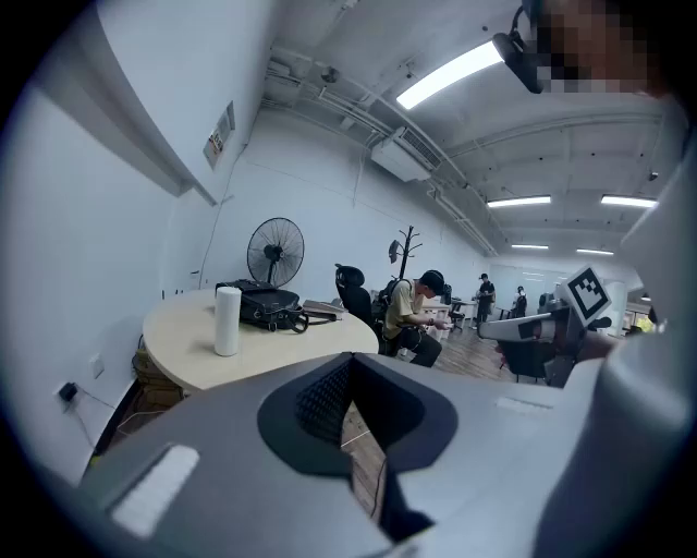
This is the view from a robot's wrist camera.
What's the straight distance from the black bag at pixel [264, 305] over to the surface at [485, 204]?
420.8 centimeters
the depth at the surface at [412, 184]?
299.6 centimeters
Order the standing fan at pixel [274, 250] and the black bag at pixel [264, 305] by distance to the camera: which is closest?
The black bag
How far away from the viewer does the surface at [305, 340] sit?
54.4 centimeters
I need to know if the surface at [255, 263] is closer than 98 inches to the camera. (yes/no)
Yes
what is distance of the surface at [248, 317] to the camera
52.3 centimeters
